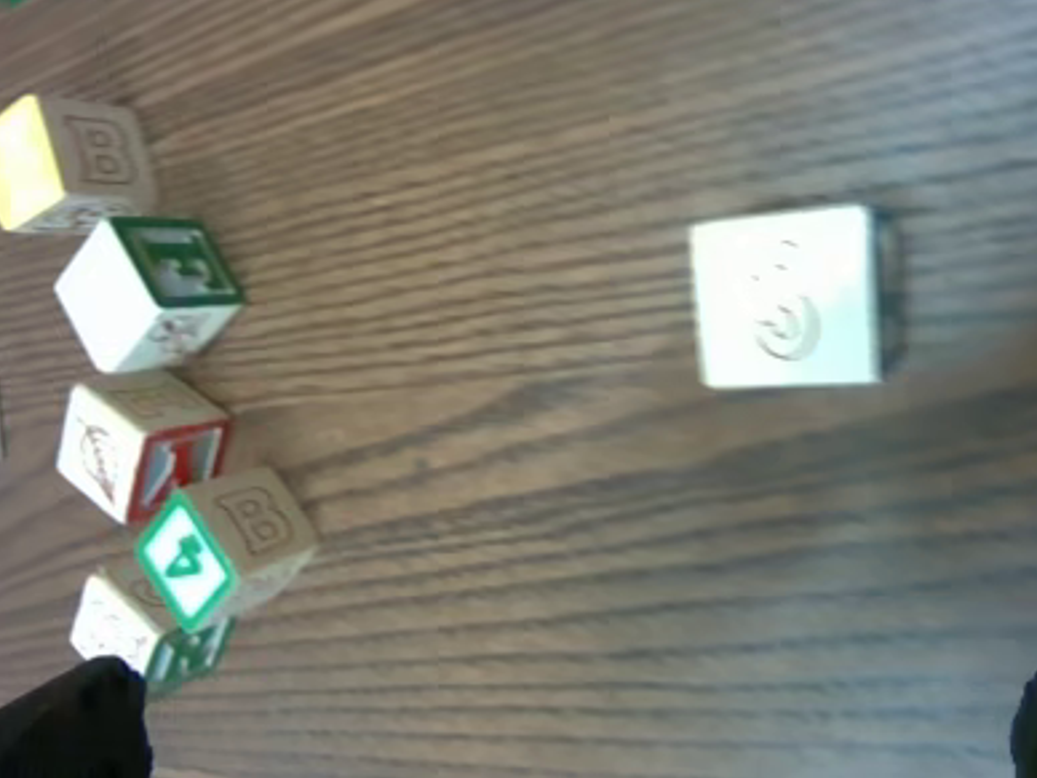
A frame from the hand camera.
Question: I'm curious how wide the green-bordered cube at [148, 290] is. Answer in meters.
Answer: 0.041m

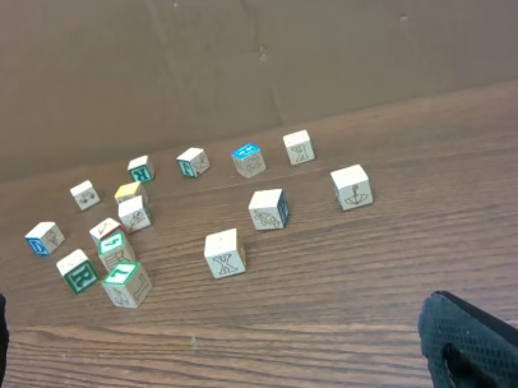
Question: I'm curious how wide the whitish cube at [350, 179] is. Answer in meters.
Answer: 0.033m

